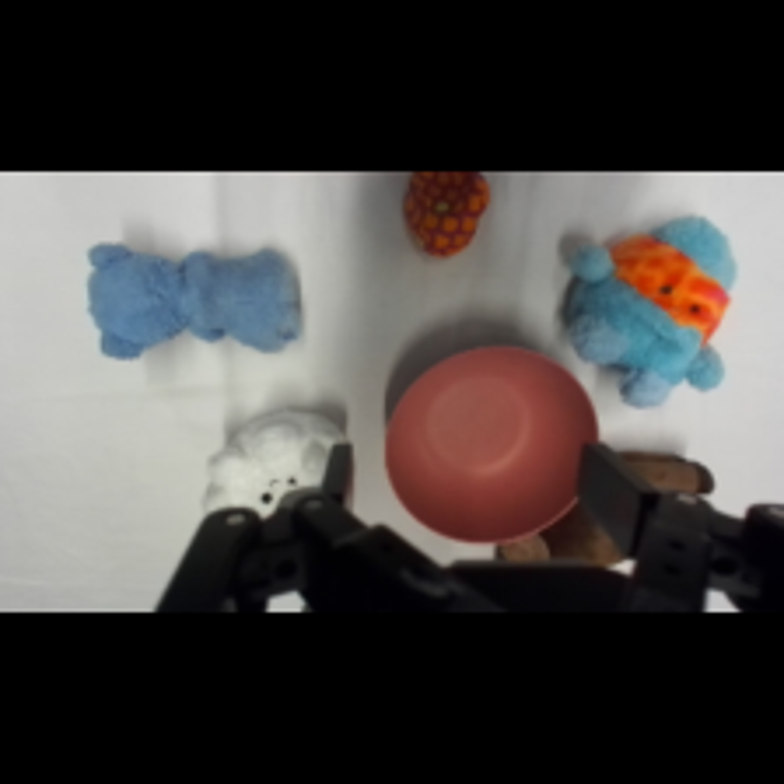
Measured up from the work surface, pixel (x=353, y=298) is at 0.0cm.
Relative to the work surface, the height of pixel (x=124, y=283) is 6.5cm.
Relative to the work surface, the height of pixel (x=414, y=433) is 1.8cm.
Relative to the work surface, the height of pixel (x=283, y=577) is 29.7cm.
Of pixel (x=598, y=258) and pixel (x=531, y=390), pixel (x=598, y=258) is higher.
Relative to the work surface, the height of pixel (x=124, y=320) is 7.0cm.
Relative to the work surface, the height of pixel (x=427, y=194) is 3.5cm.
